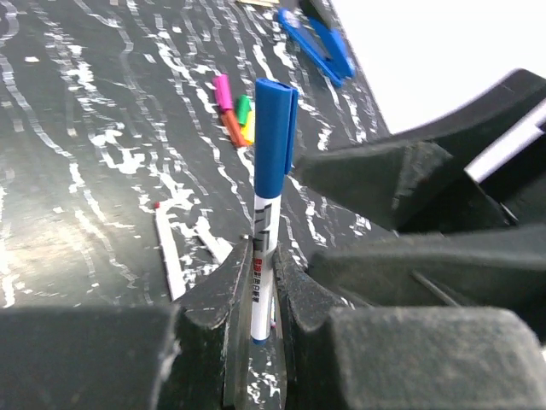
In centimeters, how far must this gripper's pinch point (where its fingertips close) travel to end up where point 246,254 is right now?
2.2

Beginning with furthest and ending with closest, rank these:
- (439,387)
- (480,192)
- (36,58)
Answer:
1. (36,58)
2. (480,192)
3. (439,387)

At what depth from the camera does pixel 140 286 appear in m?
0.258

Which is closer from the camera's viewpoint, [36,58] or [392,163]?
[392,163]

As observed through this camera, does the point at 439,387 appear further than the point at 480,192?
No

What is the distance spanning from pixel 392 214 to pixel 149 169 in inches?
8.05

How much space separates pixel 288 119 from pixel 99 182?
0.672 ft

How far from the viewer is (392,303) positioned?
122mm

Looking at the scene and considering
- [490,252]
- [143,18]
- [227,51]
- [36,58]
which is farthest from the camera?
[227,51]

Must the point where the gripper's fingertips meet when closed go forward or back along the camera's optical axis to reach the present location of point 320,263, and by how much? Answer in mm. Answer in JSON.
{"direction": "back", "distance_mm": 37}

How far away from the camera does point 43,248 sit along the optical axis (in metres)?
0.222

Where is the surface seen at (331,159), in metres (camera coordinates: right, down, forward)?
(0.031, -0.023, 0.163)

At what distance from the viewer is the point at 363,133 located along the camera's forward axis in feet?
1.896

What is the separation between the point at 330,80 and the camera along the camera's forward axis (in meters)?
0.553

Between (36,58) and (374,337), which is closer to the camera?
(374,337)

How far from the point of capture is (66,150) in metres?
0.249

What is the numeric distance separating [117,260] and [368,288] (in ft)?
0.660

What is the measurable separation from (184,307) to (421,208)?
152 millimetres

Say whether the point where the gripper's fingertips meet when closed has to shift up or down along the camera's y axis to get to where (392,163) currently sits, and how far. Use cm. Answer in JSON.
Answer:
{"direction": "up", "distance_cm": 4.0}

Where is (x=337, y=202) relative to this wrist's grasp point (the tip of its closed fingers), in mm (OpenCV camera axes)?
(39, -22, 30)

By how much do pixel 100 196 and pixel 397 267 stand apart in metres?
0.227

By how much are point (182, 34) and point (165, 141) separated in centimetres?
13.6

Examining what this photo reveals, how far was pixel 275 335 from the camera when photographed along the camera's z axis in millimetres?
333

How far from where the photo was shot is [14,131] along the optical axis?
0.753 feet

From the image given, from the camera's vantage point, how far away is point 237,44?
41.7 centimetres

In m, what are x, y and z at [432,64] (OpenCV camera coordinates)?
(0.302, -0.261, 0.607)

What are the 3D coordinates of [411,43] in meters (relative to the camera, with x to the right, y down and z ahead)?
(0.268, -0.302, 0.615)
